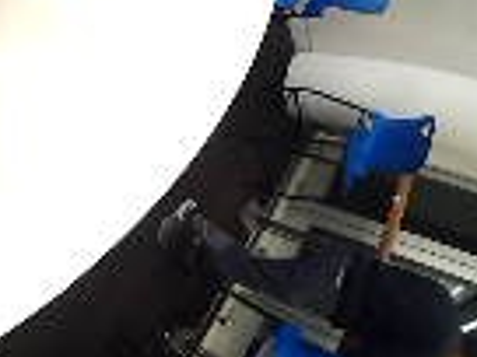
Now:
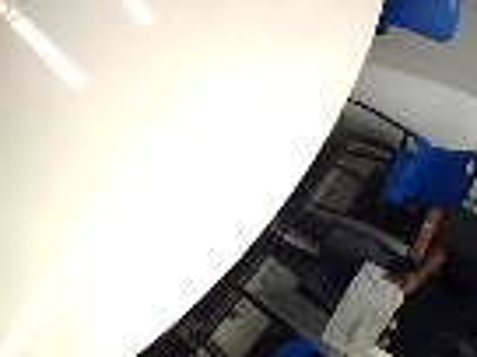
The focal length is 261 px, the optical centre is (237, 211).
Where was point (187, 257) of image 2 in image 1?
[100, 176]
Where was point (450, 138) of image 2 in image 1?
[404, 108]
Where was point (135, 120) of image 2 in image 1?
[40, 48]
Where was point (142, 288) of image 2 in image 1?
[57, 201]
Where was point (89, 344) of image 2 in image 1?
[11, 258]
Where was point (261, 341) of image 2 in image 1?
[254, 340]
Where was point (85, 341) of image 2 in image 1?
[7, 253]
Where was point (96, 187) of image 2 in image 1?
[11, 96]
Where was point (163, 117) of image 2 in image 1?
[61, 46]
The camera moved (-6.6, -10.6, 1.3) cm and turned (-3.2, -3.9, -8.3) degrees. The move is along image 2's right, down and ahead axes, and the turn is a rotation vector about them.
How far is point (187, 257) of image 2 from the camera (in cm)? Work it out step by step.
Match in image 1: (100, 176)
Lens distortion: too large to triangulate
Estimated depth ≈ 22.9 cm
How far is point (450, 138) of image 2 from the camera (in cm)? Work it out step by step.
Match in image 1: (404, 108)
Lens distortion: too large to triangulate
Estimated depth ≈ 122.3 cm
